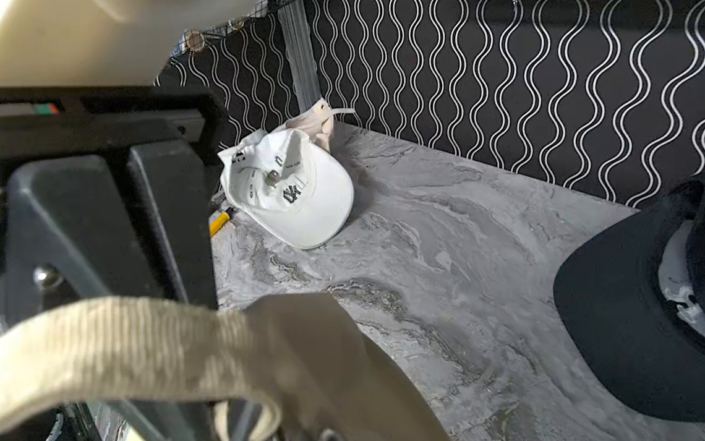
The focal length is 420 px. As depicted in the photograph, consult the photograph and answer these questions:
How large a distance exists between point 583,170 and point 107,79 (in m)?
0.722

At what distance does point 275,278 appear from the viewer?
641 millimetres

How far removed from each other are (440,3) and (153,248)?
0.721 m

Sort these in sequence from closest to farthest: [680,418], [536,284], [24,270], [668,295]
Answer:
[24,270] < [680,418] < [668,295] < [536,284]

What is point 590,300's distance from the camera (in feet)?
1.574

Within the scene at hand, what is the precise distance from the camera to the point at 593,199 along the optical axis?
68.0 centimetres

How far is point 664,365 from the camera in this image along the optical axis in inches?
17.43

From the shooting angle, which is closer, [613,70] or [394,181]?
[613,70]

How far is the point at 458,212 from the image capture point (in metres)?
0.697

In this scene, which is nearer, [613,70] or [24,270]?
[24,270]

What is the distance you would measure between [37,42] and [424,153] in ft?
2.563

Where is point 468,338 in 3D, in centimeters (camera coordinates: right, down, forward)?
(13.3, 13.2, 53.0)

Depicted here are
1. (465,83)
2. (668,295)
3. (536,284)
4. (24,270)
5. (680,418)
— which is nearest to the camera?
(24,270)

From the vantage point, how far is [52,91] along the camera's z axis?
9.5cm

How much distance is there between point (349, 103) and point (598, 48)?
494mm

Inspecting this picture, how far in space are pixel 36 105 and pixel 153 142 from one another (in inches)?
1.15

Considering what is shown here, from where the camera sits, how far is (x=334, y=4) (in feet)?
2.814

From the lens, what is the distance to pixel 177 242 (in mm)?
98

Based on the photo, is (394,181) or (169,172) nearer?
(169,172)

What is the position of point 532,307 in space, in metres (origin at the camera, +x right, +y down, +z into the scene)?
(0.212, 0.099, 0.553)

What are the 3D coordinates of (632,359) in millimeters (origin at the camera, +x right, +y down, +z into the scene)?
(268, 127, 462)

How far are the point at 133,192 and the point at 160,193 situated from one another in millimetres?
10

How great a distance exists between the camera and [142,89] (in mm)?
114
